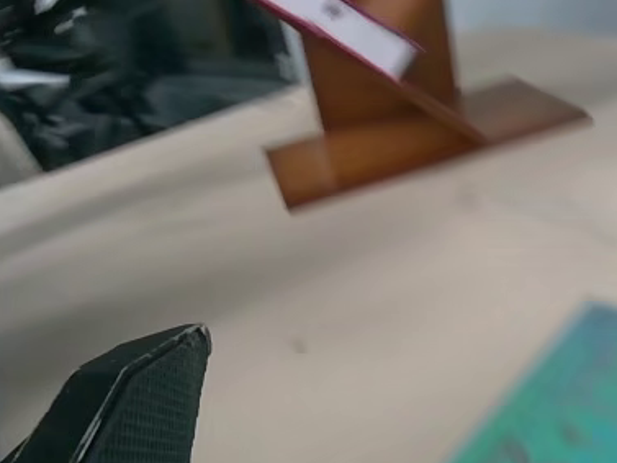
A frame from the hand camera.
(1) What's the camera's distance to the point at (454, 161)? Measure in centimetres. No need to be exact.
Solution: 56 cm.
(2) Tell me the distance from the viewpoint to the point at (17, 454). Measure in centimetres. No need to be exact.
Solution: 7 cm.
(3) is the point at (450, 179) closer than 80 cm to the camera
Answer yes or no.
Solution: Yes.
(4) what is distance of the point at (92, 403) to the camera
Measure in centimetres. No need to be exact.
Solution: 7 cm.
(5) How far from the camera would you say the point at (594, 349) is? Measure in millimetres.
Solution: 272 mm.
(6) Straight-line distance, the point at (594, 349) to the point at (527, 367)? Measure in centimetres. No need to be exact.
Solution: 5 cm.
